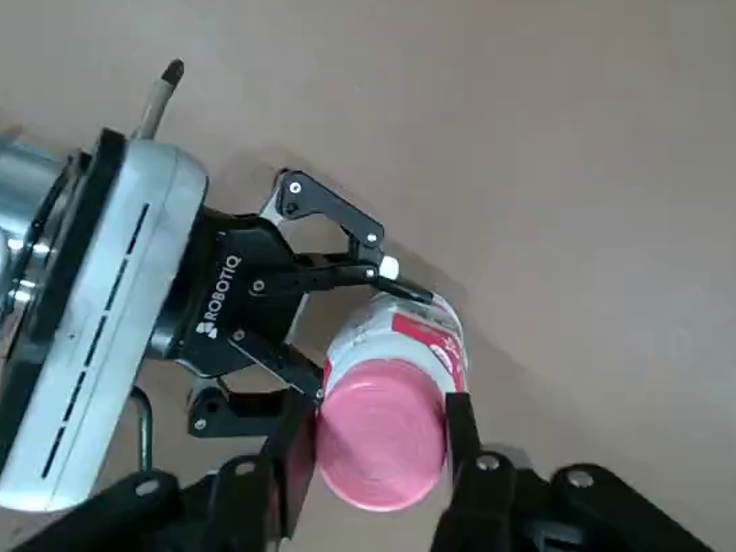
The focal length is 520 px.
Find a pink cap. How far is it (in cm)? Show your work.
Pixel: (380, 430)
Opposite edges: (381, 360), (381, 511)
Size in pixels = 511 − 360 = 151 px
True size ≈ 3.9 cm
Depth = focal length × true size ÷ size in pixels = 520 × 3.9 ÷ 151 = 13.4 cm
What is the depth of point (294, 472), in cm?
12.2
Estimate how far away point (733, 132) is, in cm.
33.9
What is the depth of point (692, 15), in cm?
34.2
